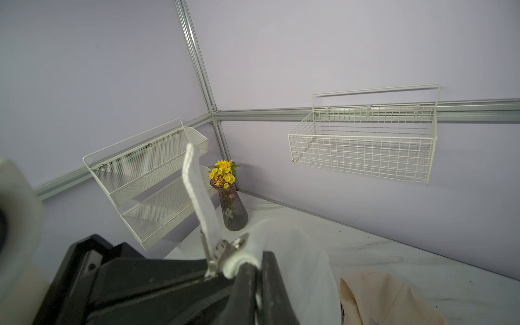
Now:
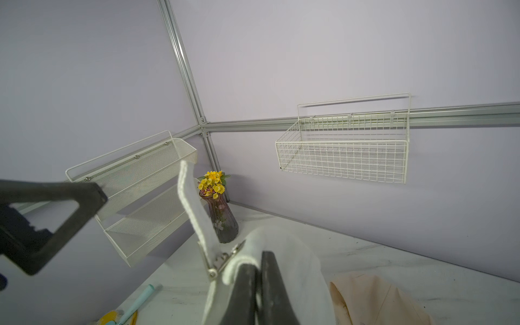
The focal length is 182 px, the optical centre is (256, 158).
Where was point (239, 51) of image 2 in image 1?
[253, 36]
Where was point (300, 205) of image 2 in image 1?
[310, 197]
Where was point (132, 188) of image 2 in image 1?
[146, 177]
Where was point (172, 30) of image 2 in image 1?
[183, 13]
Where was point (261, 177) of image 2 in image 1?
[272, 167]
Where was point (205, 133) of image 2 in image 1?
[216, 121]
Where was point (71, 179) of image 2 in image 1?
[88, 166]
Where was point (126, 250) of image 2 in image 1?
[141, 235]
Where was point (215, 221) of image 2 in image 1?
[225, 209]
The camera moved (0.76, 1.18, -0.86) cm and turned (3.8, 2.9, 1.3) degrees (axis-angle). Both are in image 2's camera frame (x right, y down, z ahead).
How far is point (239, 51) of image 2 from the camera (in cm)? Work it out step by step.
Match in image 1: (253, 36)
Lens distortion: small, but non-square pixels can throw off triangulation
Depth ≈ 59.5 cm
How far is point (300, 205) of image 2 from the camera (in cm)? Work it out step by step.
Match in image 1: (310, 197)
Lens distortion: small
Without the rotation = (310, 197) rotated by (-3.8, -2.9, -1.3) degrees = (302, 208)
Disparity in y = 208 - 205 = 3 px, too small to triangulate
Depth ≈ 73.3 cm
